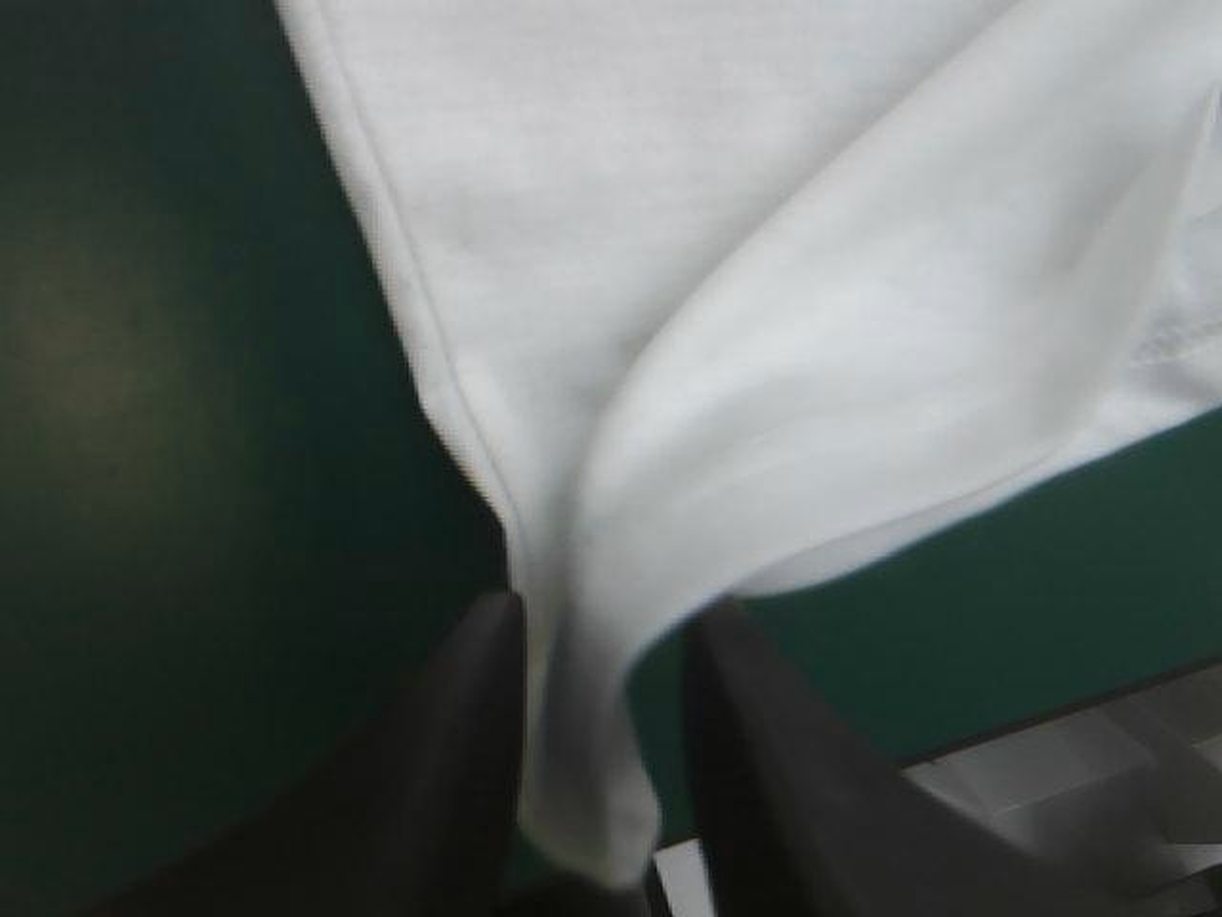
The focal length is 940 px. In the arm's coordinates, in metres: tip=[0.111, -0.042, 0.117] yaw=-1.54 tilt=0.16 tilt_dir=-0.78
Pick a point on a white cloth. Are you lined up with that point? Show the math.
White cloth: pixel (766, 285)
Going straight down, the gripper lands at: (602, 611)
Gap right in the picture ≈ 0.029 m
Gap up in the picture ≈ 0.042 m
Picture right, in the arm's axes = (cos(yaw), sin(yaw)) = (cos(-1.54), sin(-1.54)) = (0.031, -1.000)
Picture up, in the arm's axes = (-sin(yaw), cos(yaw)) = (1.000, 0.031)
Move = gap right × picture right + gap up × picture up = 0.029 × (0.031, -1.000) + 0.042 × (1.000, 0.031) = (0.043, -0.028) m
Goal = tip + move = (0.111, -0.042) + (0.043, -0.028) = (0.154, -0.070) m
Distance to move = √(0.043² + (-0.028)²) = 0.051 m
Lined up (within 0.02 m)? 0.051 ≥ 0.02, so no
